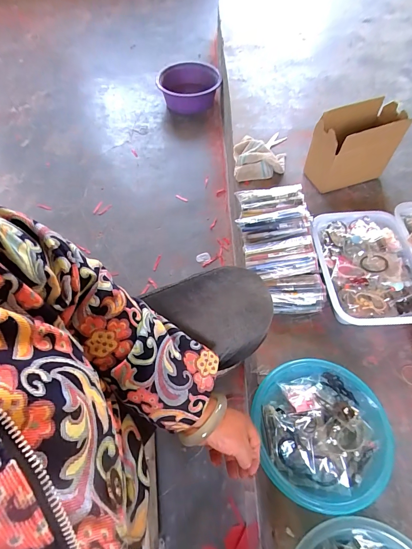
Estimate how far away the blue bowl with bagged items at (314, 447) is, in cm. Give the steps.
Edge pixels: (322, 359), (323, 515)
True size ≈ 27.3 cm
Size in pixels = √((323 − 322)² + (515 − 359)²) = 156 px
Focal length ≈ 310 px
Distance = focal length × true size ÷ size in pixels = 310 × 27.3 ÷ 156 = 54.2 cm
